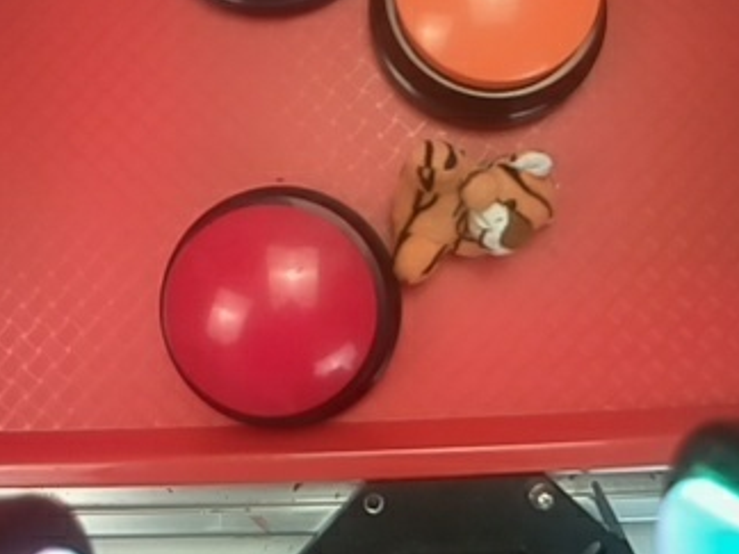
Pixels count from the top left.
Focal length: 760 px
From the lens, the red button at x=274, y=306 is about 9.6in away.
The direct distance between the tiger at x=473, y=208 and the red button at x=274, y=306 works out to 2.8in.
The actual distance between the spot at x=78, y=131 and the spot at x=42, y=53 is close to 1.3in.
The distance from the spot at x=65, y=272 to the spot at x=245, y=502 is 4.3in.
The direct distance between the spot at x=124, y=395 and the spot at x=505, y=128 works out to 6.8in.
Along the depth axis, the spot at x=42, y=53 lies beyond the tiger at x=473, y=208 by 1.6in.
